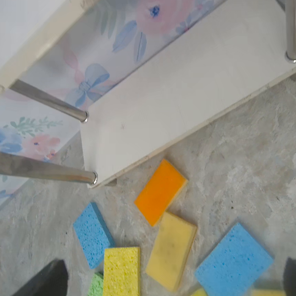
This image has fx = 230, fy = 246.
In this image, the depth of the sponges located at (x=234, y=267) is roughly 38.2 cm.
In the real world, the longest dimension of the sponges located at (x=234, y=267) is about 12.0 cm.
